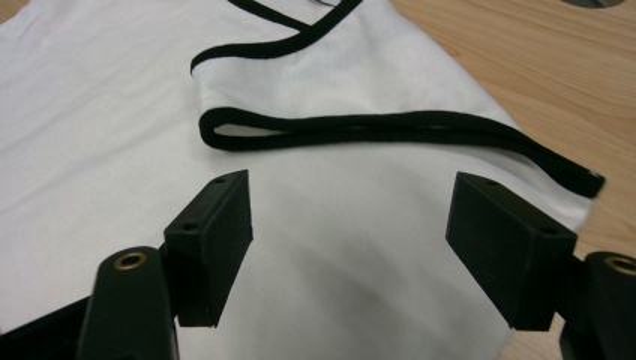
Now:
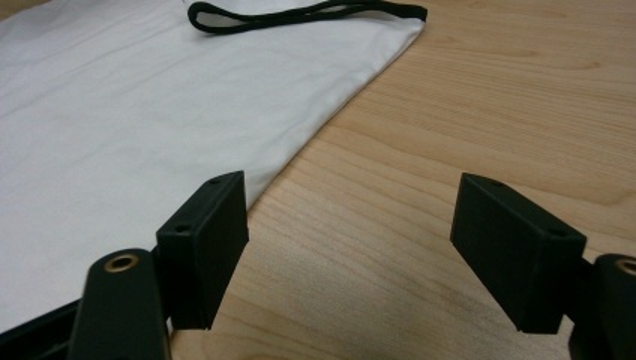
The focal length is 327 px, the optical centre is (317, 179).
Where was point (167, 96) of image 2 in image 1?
hidden
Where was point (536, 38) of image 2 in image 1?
out of view
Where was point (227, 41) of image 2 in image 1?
[259, 167]
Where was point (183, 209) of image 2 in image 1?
on the gripper
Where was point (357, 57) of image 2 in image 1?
hidden
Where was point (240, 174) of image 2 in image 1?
on the gripper
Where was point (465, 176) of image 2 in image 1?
on the gripper
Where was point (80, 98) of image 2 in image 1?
[29, 275]
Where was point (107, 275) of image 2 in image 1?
on the gripper
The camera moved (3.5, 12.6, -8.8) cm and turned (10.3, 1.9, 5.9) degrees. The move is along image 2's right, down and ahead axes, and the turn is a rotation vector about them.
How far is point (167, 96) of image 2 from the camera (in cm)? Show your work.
Match in image 1: hidden, so can't triangulate
Estimated depth ≈ 20.0 cm
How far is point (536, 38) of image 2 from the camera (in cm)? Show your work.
Match in image 1: out of view, so can't triangulate
Estimated depth ≈ 21.2 cm
